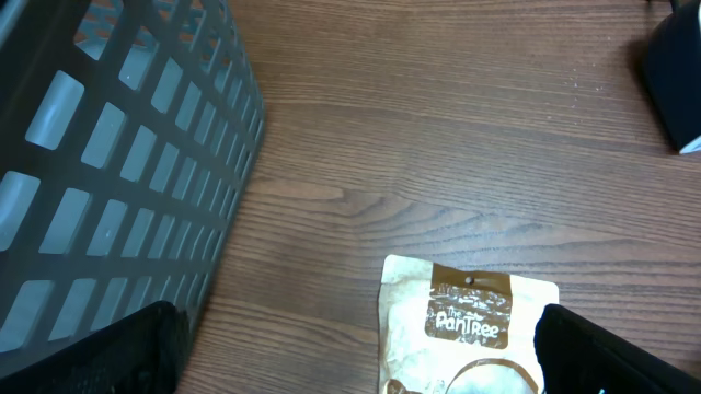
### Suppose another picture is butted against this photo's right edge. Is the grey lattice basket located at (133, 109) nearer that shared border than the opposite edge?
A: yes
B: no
B

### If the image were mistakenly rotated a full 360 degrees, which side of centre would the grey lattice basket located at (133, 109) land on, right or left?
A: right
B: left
B

